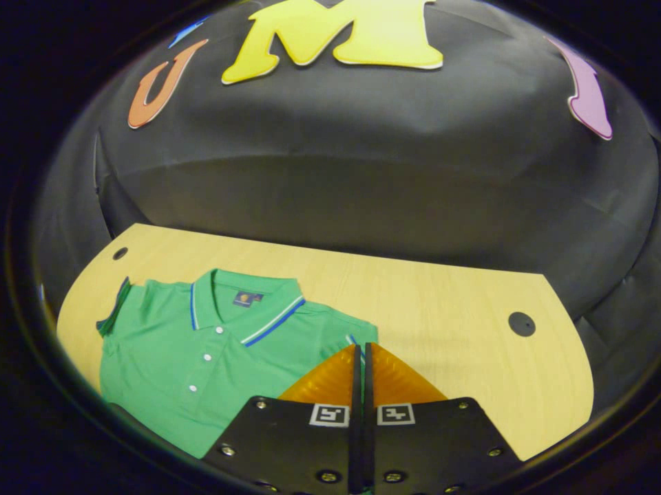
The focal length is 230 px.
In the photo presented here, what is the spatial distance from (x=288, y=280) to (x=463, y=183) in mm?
305

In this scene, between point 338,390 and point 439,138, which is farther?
point 439,138

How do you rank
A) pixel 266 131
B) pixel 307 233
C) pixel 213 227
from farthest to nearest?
1. pixel 213 227
2. pixel 307 233
3. pixel 266 131

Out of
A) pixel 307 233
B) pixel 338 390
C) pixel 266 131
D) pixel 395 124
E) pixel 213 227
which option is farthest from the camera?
pixel 213 227

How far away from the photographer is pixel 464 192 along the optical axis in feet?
0.908

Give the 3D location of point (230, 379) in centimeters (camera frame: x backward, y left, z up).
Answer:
(-18.7, 12.0, -16.4)

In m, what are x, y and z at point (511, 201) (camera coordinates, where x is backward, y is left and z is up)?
(-0.261, -0.286, 0.090)

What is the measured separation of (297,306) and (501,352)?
0.294 m

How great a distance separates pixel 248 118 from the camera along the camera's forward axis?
0.274 m

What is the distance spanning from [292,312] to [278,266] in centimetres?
11.2

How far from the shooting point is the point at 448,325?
25.4 centimetres

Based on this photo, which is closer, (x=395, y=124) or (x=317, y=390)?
(x=317, y=390)

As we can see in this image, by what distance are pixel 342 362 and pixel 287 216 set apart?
0.312 meters

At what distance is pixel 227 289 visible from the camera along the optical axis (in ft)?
1.017

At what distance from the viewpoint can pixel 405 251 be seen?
380 mm

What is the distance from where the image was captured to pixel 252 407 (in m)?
0.059

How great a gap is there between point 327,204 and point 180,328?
308mm

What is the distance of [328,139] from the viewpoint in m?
0.274

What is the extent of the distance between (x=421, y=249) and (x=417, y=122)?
0.244 metres

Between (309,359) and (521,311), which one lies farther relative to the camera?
(521,311)

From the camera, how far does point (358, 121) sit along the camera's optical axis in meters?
0.248

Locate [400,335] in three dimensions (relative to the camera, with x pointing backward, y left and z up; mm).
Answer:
(-248, -85, -126)

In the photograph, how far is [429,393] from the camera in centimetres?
7.1
